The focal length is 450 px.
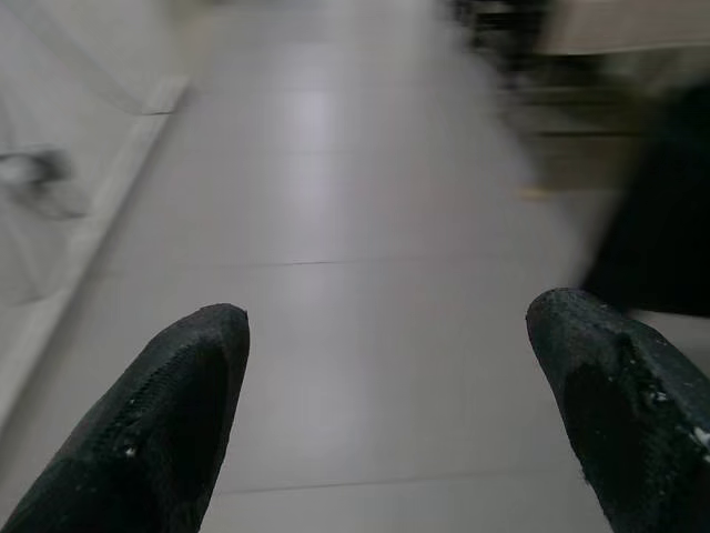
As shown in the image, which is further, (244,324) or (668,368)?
(244,324)

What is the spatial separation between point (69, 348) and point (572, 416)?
1.023 metres

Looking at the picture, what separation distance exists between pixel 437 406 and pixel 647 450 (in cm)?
82.4

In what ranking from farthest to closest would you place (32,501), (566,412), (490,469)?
(490,469) > (566,412) > (32,501)

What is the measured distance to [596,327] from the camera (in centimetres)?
7.8

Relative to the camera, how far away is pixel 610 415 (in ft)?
0.230

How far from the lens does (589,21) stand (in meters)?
0.895

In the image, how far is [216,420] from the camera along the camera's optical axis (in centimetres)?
8.0

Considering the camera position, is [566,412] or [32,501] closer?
[32,501]

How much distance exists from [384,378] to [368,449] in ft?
0.435

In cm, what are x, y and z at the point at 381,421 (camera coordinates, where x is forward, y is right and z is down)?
(82.7, 4.8, 29.4)

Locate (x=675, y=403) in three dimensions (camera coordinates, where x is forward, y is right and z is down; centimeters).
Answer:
(6.0, 4.3, 1.9)

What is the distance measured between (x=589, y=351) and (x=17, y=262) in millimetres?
1089

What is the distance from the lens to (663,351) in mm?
68

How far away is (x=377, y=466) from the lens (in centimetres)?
78.8

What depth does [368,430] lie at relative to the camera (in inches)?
32.24

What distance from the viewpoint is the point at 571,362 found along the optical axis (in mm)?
81

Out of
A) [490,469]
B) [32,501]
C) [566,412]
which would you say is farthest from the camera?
[490,469]

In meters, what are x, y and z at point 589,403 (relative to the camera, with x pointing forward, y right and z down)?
(0.076, 0.039, 0.024)

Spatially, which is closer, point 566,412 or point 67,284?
point 566,412

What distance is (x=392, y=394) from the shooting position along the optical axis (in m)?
0.854
